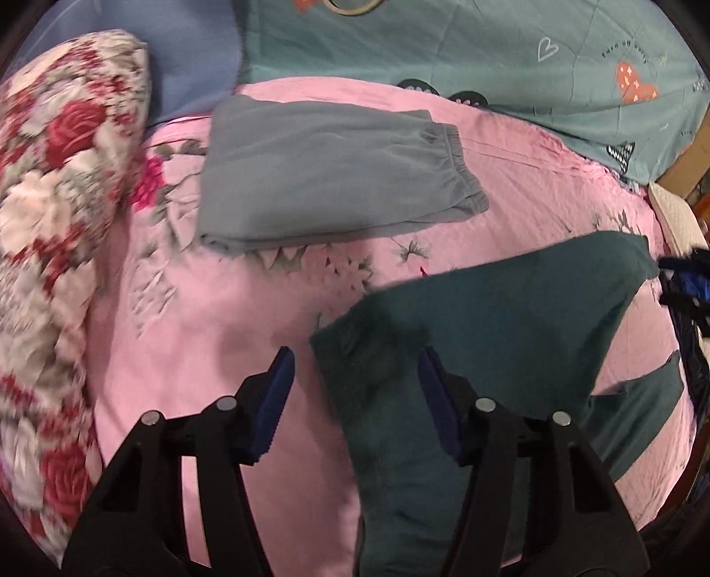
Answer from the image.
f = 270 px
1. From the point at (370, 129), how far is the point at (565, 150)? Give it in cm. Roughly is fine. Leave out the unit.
40
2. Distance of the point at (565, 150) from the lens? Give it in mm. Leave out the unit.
341
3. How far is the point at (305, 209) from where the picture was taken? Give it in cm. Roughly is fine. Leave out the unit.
21
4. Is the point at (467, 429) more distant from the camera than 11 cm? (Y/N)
N
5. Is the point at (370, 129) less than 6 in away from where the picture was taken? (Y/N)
N
